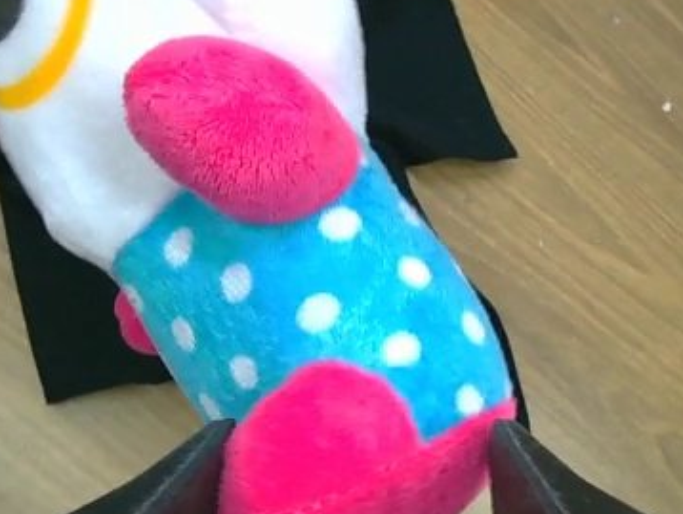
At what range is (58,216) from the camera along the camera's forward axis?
0.16 meters

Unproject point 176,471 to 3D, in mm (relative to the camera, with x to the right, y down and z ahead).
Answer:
(-26, 33, 115)

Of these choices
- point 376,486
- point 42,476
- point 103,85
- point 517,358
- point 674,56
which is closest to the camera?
point 376,486

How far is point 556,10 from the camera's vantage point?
0.43 metres

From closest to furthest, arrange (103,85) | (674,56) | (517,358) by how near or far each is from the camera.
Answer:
(103,85)
(517,358)
(674,56)

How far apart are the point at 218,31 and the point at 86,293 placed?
242 millimetres

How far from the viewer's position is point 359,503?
121 millimetres

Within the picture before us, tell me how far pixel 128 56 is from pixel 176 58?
0.03m

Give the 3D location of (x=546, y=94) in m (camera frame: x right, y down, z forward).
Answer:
(0.115, -0.090, 0.422)

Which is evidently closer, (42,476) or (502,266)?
(42,476)

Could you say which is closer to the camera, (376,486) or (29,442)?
(376,486)

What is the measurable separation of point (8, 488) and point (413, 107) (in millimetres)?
275

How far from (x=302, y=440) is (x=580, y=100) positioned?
352mm

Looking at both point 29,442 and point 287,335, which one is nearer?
point 287,335

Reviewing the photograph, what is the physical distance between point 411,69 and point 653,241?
16.2 centimetres

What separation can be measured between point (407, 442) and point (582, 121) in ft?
1.10

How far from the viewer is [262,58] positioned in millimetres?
132

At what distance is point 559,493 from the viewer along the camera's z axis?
9.9 centimetres

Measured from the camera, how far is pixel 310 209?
0.458 feet

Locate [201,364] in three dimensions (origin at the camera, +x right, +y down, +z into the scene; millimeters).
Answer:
(-28, 21, 149)

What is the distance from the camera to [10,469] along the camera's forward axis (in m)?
0.35

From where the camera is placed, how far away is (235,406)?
144 mm

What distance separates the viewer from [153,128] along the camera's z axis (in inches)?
4.90
